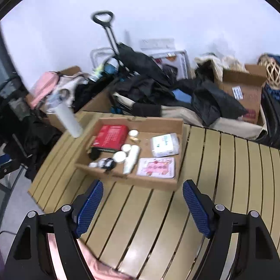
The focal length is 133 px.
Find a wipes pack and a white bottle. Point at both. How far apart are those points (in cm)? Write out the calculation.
Wipes pack: at (164, 144), depth ≈ 38.8 cm
White bottle: at (132, 158), depth ≈ 40.6 cm
Offset across the image ≈ 10.6 cm
Depth offset = 40.6 - 38.8 = 1.8 cm
Distance = √(offset across the image² + depth offset²) = √(10.6² + 1.8²) = 10.8 cm
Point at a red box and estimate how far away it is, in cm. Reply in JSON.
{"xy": [111, 136], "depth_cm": 46.1}
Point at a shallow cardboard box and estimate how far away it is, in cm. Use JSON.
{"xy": [128, 178], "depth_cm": 33.0}
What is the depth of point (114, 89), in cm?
65.9
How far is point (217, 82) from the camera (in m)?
0.490
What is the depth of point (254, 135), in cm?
39.7
